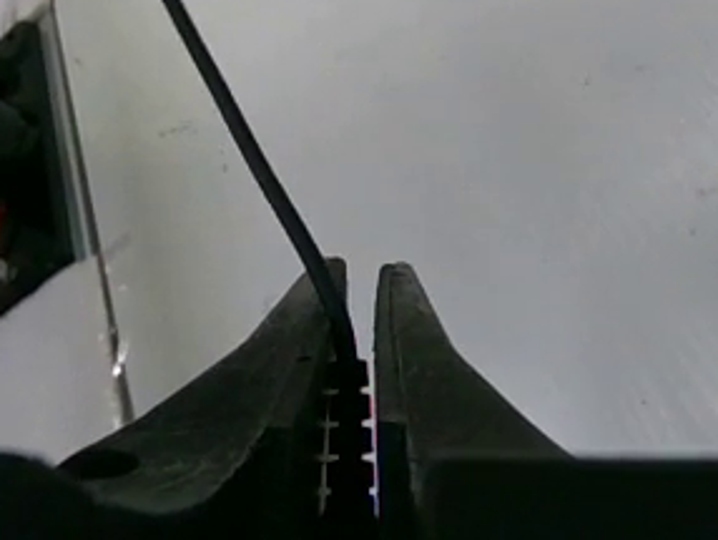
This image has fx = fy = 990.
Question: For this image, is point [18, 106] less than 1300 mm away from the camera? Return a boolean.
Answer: True

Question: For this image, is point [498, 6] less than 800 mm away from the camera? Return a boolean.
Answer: True

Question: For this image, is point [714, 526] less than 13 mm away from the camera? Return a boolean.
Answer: False

